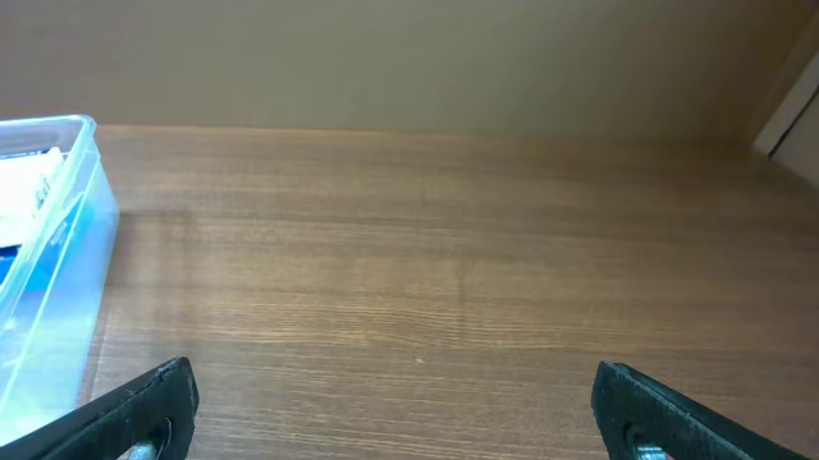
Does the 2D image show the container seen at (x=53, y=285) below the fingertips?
no
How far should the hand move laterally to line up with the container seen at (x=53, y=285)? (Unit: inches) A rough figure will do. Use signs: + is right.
-9
